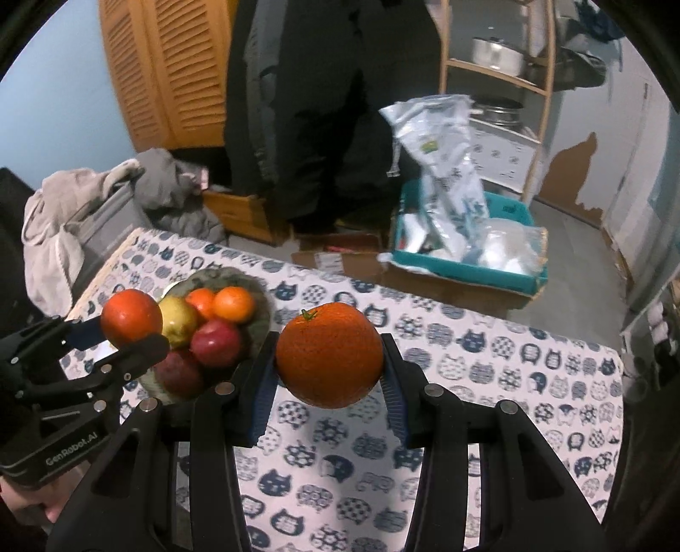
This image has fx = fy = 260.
pixel (131, 256) distance to camera (cm)	49.8
pixel (303, 190) depth (from camera) (cm)	58.7
distance from camera to pixel (317, 400) (cm)	9.3
pixel (180, 315) z distance from camera (cm)	29.8
pixel (508, 163) camera depth (cm)	52.5
farther of pixel (355, 77) and pixel (187, 225)	pixel (187, 225)
real distance pixel (355, 77) to pixel (180, 315) (cm)	52.5
